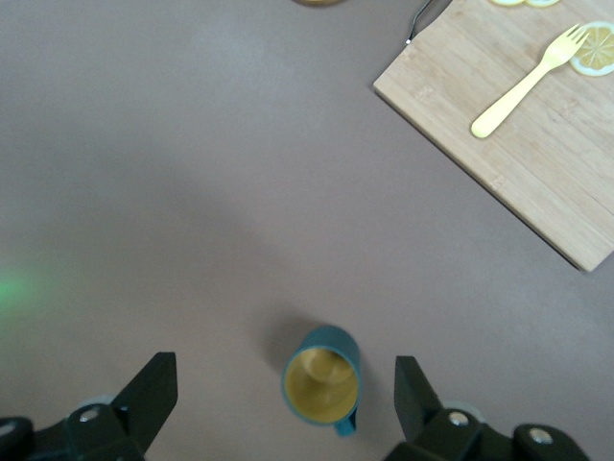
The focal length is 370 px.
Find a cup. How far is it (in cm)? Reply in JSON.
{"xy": [323, 387], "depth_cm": 45.4}
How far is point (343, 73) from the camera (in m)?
0.467
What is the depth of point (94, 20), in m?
0.519
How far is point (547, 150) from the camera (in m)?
0.418
